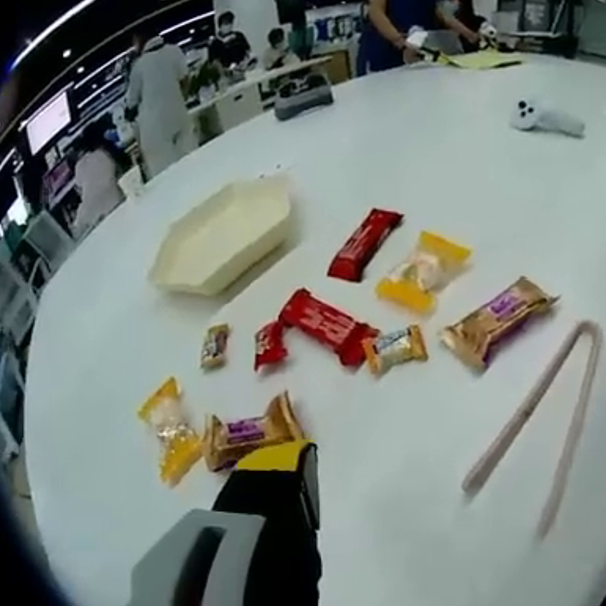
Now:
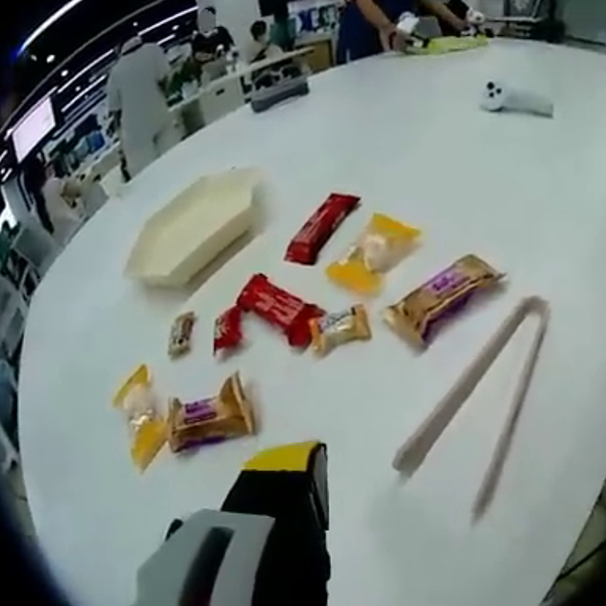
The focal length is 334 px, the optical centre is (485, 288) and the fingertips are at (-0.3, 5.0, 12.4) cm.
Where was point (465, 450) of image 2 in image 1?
[528, 471]
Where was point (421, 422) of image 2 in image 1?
[488, 445]
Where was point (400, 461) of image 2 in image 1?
[470, 483]
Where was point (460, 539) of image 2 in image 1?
[525, 555]
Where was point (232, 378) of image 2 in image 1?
[280, 398]
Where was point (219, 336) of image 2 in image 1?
[261, 351]
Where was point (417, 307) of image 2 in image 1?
[477, 330]
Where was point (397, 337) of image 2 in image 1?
[456, 359]
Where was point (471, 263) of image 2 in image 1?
[525, 287]
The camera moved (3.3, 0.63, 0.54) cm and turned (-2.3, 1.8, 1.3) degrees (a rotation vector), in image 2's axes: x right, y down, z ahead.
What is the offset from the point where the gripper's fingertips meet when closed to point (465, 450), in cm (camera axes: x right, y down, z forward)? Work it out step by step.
Same point in image 1: (528, 471)
Lens distortion: too large to triangulate
Depth by eye ≈ 16.7 cm
Right of the camera ≈ -1.1 cm
Down from the camera ≈ 8.9 cm
From the fingertips = (right, down, depth) - fingertips = (-1.1, 8.9, 16.7) - (-0.3, 5.0, 12.4) = (-0.8, 3.9, 4.3) cm
Would the fingertips close on that exact spot? no
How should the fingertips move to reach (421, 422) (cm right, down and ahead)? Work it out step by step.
Same point in image 1: (488, 445)
Lens distortion: too large to triangulate
Depth by eye ≈ 17.8 cm
Right of the camera ≈ -3.7 cm
Down from the camera ≈ 7.7 cm
From the fingertips = (right, down, depth) - fingertips = (-3.7, 7.7, 17.8) - (-0.3, 5.0, 12.4) = (-3.4, 2.7, 5.4) cm
Would the fingertips close on that exact spot? no
